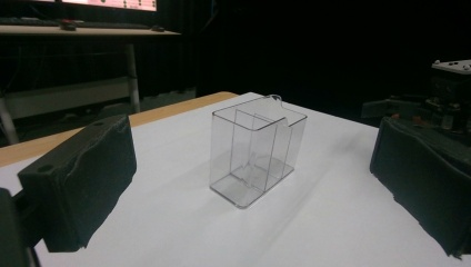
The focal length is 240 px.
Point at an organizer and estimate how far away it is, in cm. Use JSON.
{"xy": [256, 150], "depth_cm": 24.6}
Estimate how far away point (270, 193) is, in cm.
30.8
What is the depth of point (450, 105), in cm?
32.8
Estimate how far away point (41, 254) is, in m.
0.21
